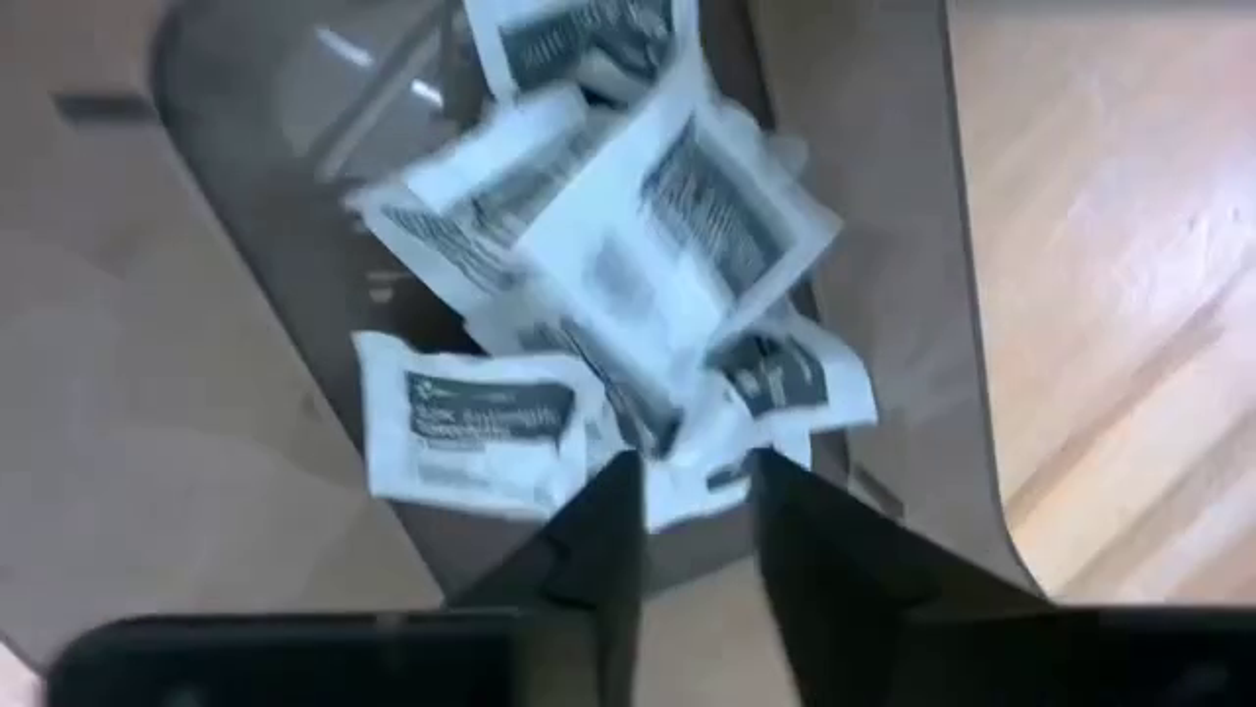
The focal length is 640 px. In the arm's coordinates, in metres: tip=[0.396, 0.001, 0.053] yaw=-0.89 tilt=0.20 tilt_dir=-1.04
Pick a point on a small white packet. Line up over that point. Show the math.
Small white packet: pixel (481, 423)
Spot straight below the gripper: (658, 409)
Gap right in the image ≈ -0.036 m
Gap up in the image ≈ -0.007 m
Image right, in the arm's axes = (cos(yaw), sin(yaw)) = (cos(-0.89), sin(-0.89)) = (0.629, -0.777)
Image up, in the arm's axes = (-sin(yaw), cos(yaw)) = (0.777, 0.629)
Move = gap right · image right + gap up · image up = -0.036 · (0.629, -0.777) + (-0.007) · (0.777, 0.629) = (-0.028, 0.024) m
New position = tip + move = (0.396, 0.001) + (-0.028, 0.024) = (0.368, 0.025) m
Distance to move = √((-0.028)² + 0.024²) = 0.037 m
Lined up before the move (within 0.02 m)? 0.037 ≥ 0.02, so no
